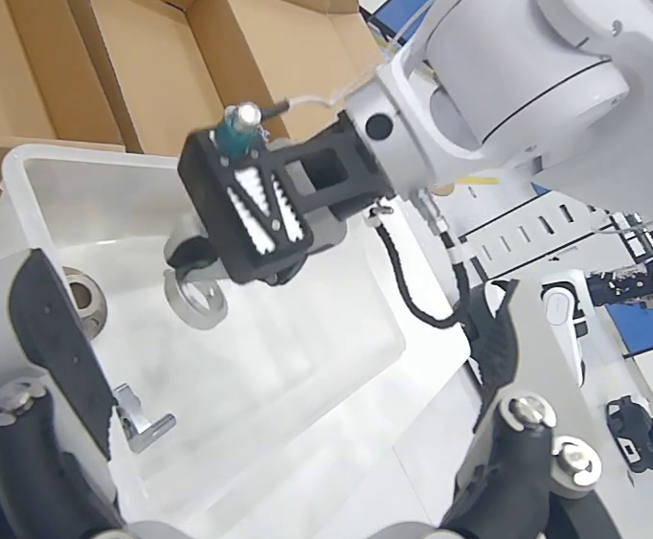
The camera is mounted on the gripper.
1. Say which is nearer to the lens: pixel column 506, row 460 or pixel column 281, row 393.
pixel column 506, row 460
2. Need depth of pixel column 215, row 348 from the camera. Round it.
40 centimetres
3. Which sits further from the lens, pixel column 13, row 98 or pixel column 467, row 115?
pixel column 13, row 98
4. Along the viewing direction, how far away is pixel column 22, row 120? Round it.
32 centimetres
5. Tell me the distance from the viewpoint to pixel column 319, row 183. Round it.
28 centimetres
